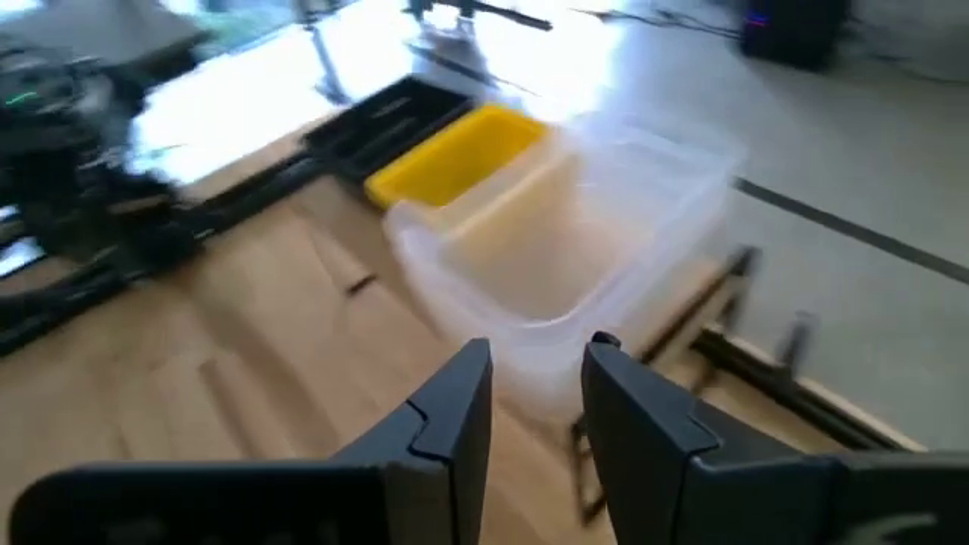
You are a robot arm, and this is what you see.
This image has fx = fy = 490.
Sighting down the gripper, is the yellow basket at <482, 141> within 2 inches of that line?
Yes.
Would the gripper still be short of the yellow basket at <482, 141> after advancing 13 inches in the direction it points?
Yes.
